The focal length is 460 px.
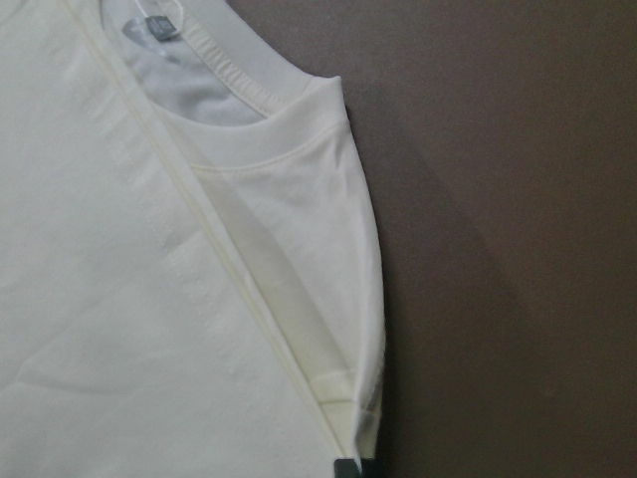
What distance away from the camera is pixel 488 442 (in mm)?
185

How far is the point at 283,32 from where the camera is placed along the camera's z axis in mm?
223

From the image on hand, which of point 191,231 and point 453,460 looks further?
point 191,231

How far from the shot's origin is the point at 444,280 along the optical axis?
197 millimetres

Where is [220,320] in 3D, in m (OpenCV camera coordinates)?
(-0.044, 0.037, 0.205)

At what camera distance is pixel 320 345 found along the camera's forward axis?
0.632ft

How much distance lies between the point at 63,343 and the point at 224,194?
0.337 feet

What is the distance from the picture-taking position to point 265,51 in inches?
8.74

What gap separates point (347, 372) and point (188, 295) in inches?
3.15

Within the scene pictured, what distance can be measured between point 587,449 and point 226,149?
19.8 cm

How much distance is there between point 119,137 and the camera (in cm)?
22.6

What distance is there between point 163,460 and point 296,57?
19.2 cm

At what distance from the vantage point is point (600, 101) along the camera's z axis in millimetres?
199

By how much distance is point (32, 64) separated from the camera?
238 millimetres

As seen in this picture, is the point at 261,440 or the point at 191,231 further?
the point at 191,231

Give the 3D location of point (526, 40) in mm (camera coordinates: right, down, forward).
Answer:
(93, -89, 207)

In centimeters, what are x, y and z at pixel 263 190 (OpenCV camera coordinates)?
(-2.6, -2.2, 21.2)

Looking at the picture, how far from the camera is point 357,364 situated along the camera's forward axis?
0.602ft

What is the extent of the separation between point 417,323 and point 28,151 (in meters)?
0.208

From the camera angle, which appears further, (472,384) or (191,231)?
(191,231)

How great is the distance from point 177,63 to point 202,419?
169 millimetres
